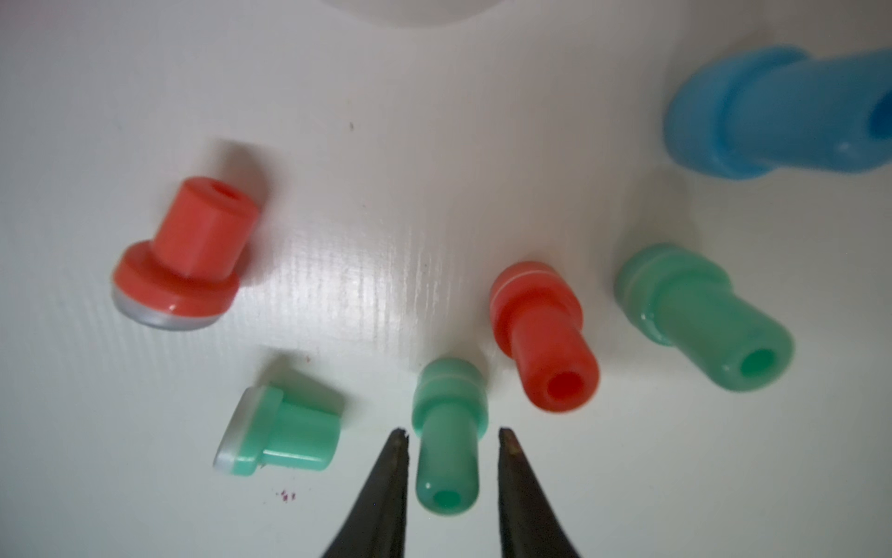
In this image, the teal cap at (277,433) sits on the gripper's left.
In this image, the red cap at (534,305) sits on the gripper's right.
Only counting the approach direction, the teal cap at (277,433) is forward of the fingertip plane by 0.8 cm.
Looking through the camera, the red cap at (534,305) is about 8.3 cm away.
